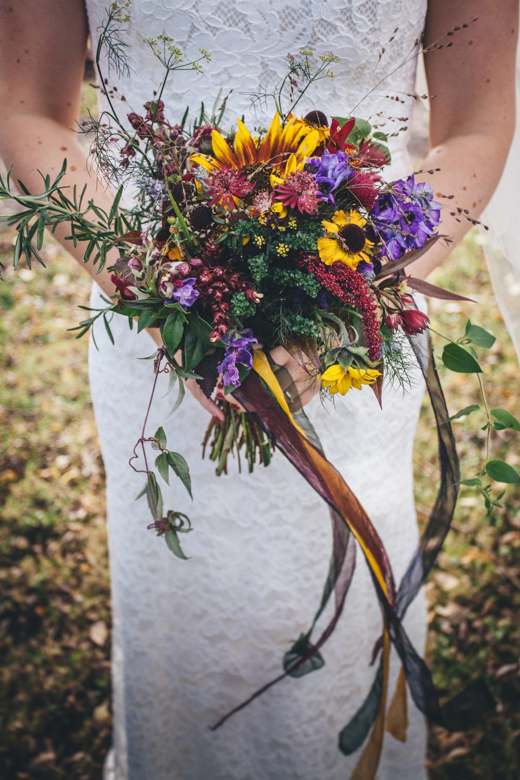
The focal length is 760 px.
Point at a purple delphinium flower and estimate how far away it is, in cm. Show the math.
Pixel: (405, 218)
Edge pixels: (387, 257), (421, 183)
Size in the image = sqrt((421 - 387)^2 + (257 - 183)^2) = 81 px
Actual size: about 9.9 cm
Distance = focal length * actual size / size in the image = 760 * 9.9 / 81 = 92.9 cm
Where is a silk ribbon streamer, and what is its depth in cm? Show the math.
Pixel: (362, 531)
Edge pixels: (257, 350), (465, 725)
Size in the image = sqrt((465 - 257)^2 + (725 - 350)^2) = 429 px
Actual size: about 63.8 cm
Distance = focal length * actual size / size in the image = 760 * 63.8 / 429 = 113.0 cm
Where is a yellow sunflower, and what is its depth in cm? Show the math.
Pixel: (259, 148)
Edge pixels: (190, 157), (318, 137)
Size in the image = sqrt((318 - 190)^2 + (157 - 137)^2) = 130 px
Actual size: about 15.5 cm
Distance = focal length * actual size / size in the image = 760 * 15.5 / 130 = 90.6 cm
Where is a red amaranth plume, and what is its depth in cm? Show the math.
Pixel: (348, 296)
Edge pixels: (312, 254), (382, 345)
Size in the image = sqrt((382 - 312)^2 + (345 - 254)^2) = 115 px
Actual size: about 13.3 cm
Distance = focal length * actual size / size in the image = 760 * 13.3 / 115 = 87.9 cm
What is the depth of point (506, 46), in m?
1.207
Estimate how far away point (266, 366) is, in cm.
99.9
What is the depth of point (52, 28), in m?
1.165
